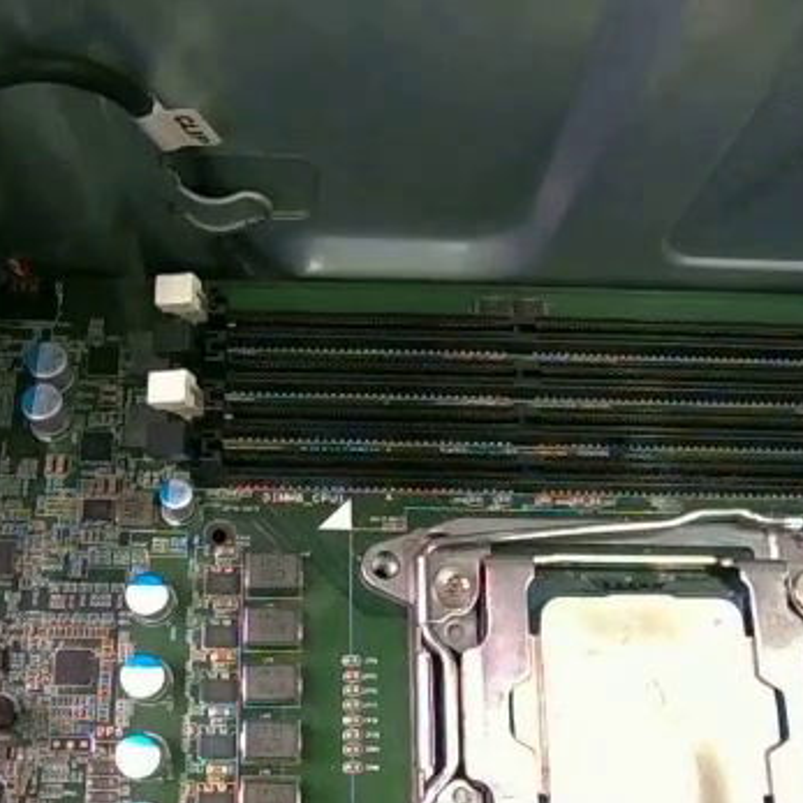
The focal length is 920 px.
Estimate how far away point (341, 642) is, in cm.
17.5
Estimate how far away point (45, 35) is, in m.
0.14
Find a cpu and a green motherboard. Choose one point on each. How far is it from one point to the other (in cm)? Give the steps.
Cpu: at (646, 716), depth ~ 16.5 cm
Green motherboard: at (290, 540), depth ~ 18.1 cm
Difference across the image ~ 7.2 cm
Depth difference = 18.1 - 16.5 = 1.6 cm
Straight-line distance = sqrt(difference across the image**2 + depth difference**2) = sqrt(7.2**2 + 1.6**2) = 7.4 cm
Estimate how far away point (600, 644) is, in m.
0.17
